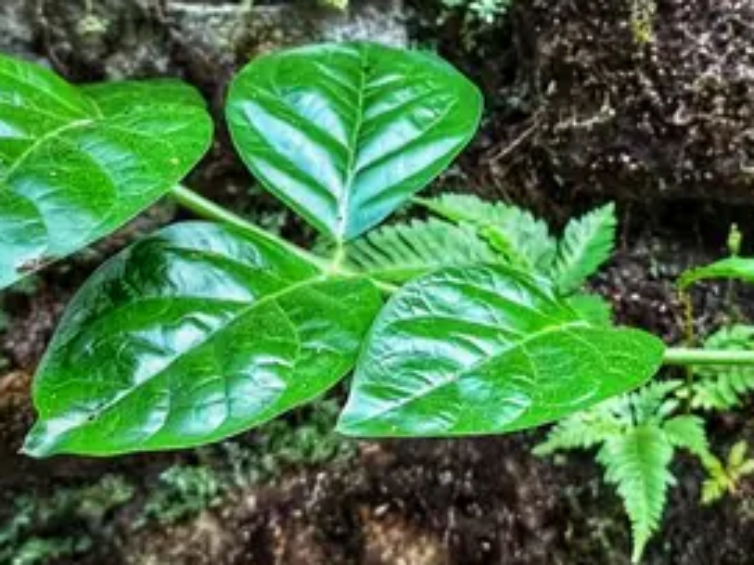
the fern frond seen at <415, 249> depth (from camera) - 335 millimetres
